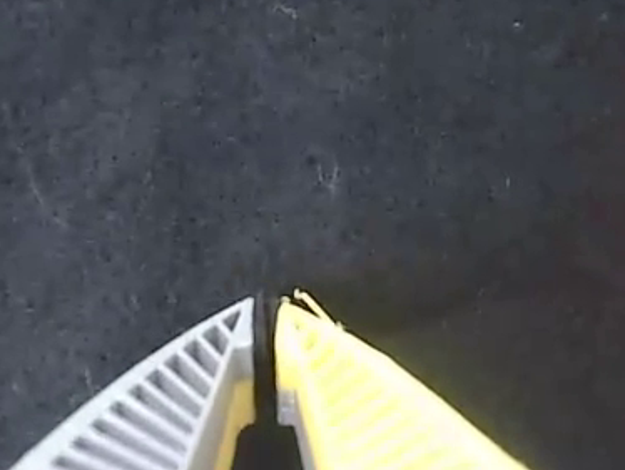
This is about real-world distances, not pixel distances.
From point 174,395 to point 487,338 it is 5.9 centimetres.
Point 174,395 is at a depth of 10.3 centimetres.
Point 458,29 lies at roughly 13.5 centimetres from the camera.
